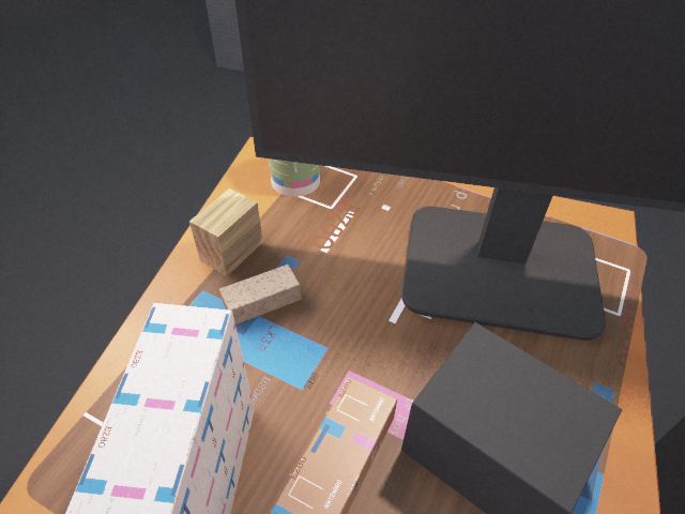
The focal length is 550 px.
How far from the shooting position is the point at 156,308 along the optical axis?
15.93 inches

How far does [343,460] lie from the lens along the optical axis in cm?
45.2

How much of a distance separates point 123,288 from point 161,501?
3.861ft

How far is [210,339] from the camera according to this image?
387 mm

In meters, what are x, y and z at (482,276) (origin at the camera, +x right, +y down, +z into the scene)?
(0.159, 0.023, 0.625)

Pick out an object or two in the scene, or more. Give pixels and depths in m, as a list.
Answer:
- box (261, 293): 0.582 m
- monitor (483, 124): 0.502 m
- block (227, 231): 0.595 m

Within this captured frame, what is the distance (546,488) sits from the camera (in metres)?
0.39

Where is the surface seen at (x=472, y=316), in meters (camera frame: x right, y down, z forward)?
(0.140, 0.064, 0.588)

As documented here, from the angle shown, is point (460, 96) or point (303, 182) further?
point (303, 182)

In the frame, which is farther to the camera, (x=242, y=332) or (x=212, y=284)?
(x=212, y=284)

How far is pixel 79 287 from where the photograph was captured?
1.40 meters

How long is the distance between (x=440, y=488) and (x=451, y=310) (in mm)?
188

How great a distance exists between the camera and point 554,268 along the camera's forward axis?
0.64 m

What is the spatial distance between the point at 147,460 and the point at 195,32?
7.568ft

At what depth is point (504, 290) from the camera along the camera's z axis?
0.61 m

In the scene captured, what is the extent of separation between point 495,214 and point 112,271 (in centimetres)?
114.3

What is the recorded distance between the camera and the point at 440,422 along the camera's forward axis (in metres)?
0.42

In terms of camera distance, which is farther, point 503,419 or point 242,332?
point 242,332
